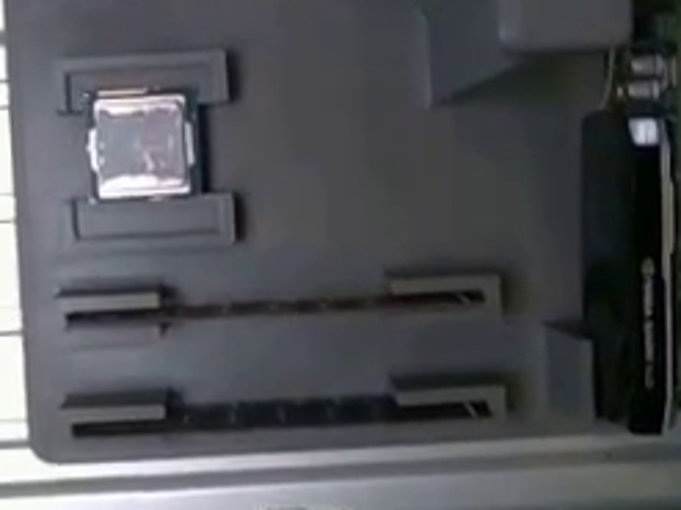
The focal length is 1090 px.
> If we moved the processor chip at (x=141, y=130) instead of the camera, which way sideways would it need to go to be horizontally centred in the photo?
right
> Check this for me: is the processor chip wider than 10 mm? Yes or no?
yes
